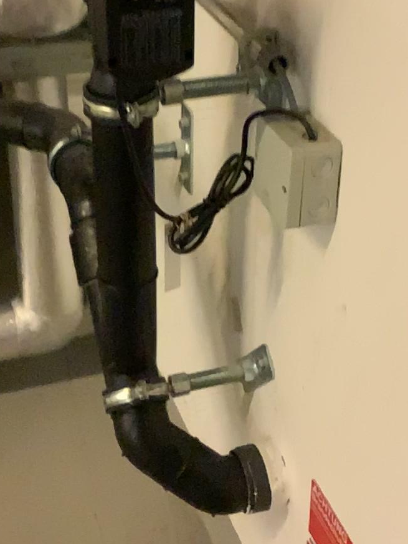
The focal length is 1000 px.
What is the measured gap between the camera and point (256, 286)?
112 cm

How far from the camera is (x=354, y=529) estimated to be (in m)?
0.97

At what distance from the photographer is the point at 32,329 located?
1.67 metres

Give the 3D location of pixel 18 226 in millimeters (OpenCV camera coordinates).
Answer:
(-322, -79, 1718)

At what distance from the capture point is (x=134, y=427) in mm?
1102

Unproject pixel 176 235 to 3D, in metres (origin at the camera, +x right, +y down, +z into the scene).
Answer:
(-0.03, -0.04, 0.99)

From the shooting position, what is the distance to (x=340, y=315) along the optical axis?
3.01ft

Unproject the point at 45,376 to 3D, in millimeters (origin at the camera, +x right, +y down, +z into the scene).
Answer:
(-290, 190, 1843)

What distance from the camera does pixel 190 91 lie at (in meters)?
1.07

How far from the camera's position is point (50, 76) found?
4.51ft

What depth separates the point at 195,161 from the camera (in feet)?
3.59

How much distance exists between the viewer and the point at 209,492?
1115mm
